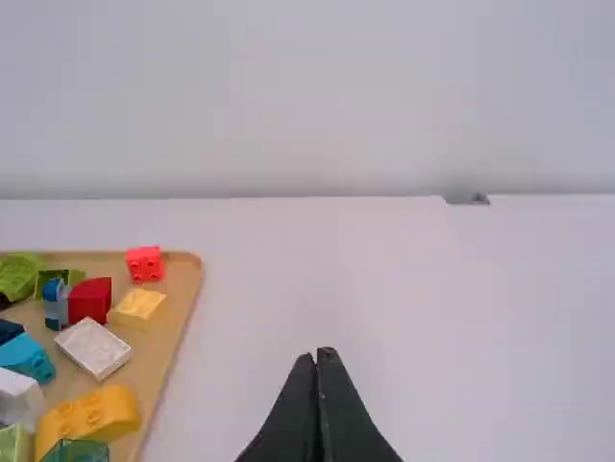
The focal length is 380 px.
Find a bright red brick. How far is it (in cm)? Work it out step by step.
Pixel: (144, 264)
Edges: (143, 246), (146, 281)
Size in the image = √((146 − 143)² + (281 − 246)²) = 35 px
Actual size ≈ 3.6 cm
Depth = focal length × actual size ÷ size in the image = 380 × 3.6 ÷ 35 = 39.1 cm
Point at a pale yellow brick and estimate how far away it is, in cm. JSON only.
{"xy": [138, 306], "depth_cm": 33.8}
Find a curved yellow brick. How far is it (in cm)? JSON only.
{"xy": [113, 410], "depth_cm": 25.5}
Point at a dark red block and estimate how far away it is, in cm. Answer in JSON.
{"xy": [90, 298], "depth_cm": 32.8}
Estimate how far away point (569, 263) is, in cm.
43.0
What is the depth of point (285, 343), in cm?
33.3
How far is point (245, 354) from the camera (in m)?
0.323
